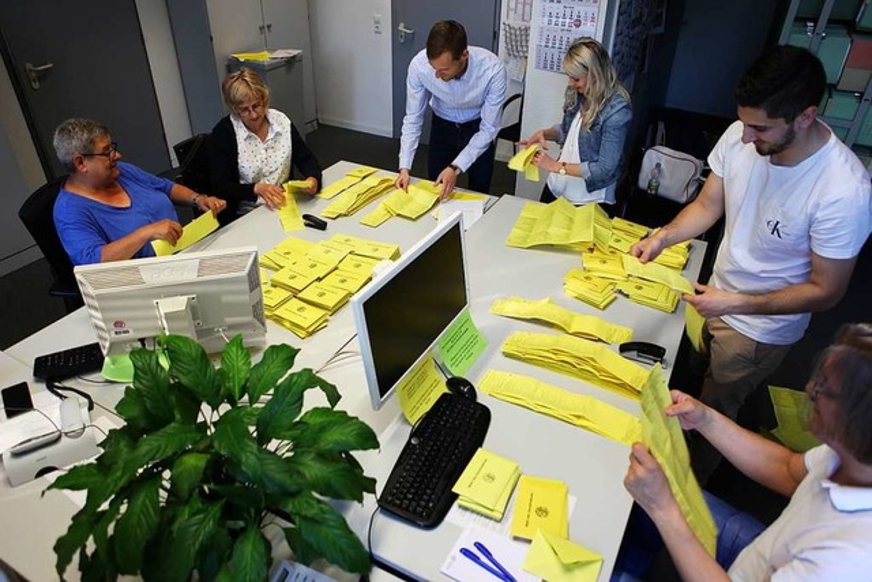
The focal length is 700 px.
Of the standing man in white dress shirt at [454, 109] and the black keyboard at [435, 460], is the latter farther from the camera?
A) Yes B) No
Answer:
B
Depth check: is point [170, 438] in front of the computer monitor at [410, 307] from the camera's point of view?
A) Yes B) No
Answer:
A
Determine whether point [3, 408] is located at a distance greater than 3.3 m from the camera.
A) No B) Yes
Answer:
A
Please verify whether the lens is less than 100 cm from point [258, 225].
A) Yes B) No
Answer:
B
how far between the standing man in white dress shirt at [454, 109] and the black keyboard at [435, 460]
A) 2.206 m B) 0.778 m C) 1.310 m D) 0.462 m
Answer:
A
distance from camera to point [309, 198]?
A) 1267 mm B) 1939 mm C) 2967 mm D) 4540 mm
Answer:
C
